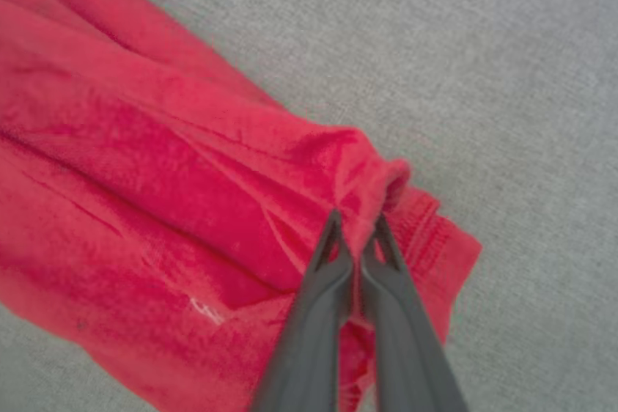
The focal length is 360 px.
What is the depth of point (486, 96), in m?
0.166
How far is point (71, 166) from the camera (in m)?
0.159
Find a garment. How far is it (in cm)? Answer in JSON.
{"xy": [106, 179], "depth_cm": 15.8}
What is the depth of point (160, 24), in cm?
16.0
